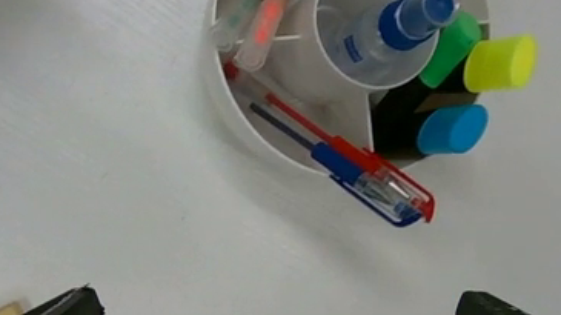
lateral offset of the blue-capped marker @ (380, 36) from the gripper fingers? Answer in a sentence. Compared with the fingertips, the blue-capped marker @ (380, 36) sits off to the side by 48 millimeters right.
By how much should the gripper move forward to bring its tips level with the blue-capped marker @ (380, 36)? Answer in a sentence. Only counting the approach direction, the blue-capped marker @ (380, 36) is forward of the fingertip plane by 165 millimeters.
